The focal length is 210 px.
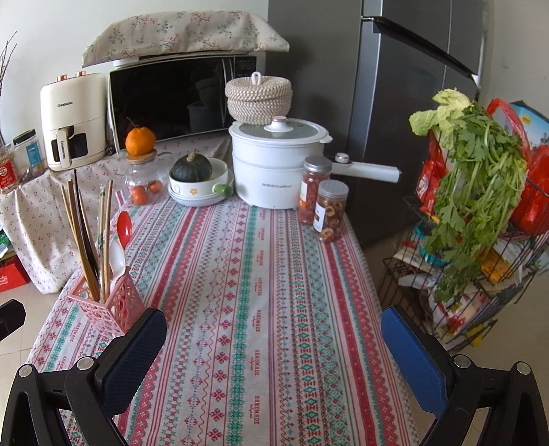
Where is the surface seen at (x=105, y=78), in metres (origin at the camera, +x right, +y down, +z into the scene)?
(-0.556, -0.498, 0.576)

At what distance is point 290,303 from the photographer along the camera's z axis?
1.327ft

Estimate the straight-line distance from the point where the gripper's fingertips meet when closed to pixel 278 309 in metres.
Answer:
0.280

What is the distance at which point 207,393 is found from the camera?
0.271m

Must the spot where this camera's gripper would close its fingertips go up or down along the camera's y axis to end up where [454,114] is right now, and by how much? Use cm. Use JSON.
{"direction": "up", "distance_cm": 22.3}

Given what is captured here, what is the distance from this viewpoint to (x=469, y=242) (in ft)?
0.916

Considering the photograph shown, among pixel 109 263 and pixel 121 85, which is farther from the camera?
pixel 121 85

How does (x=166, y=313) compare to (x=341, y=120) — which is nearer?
(x=166, y=313)

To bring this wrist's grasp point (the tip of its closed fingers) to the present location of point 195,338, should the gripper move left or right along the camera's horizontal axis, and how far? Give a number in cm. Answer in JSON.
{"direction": "left", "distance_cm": 12.0}

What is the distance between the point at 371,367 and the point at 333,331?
8.3cm

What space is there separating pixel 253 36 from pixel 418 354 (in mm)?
824

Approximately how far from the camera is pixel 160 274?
0.435 meters

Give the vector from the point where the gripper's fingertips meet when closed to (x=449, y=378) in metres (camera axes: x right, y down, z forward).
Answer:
(0.053, 0.009, -0.074)

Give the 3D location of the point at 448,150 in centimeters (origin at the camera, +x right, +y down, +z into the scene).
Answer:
(30.8, -14.2, 35.9)

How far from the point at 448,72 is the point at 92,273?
1.235m

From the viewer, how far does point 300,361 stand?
32.0 cm

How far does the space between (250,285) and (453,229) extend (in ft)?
1.093

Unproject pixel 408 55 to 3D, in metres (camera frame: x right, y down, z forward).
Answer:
(0.395, -0.523, 0.548)

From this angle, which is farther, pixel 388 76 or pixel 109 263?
pixel 388 76

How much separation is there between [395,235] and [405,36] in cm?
82.9

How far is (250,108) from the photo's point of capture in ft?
1.828

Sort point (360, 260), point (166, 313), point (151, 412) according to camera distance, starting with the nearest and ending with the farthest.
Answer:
point (151, 412)
point (166, 313)
point (360, 260)

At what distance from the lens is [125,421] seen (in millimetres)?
215

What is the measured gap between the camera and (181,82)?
2.009 ft

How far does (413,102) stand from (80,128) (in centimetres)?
106.0

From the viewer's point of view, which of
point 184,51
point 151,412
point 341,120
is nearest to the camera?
point 151,412

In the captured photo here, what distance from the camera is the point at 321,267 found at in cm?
47.5
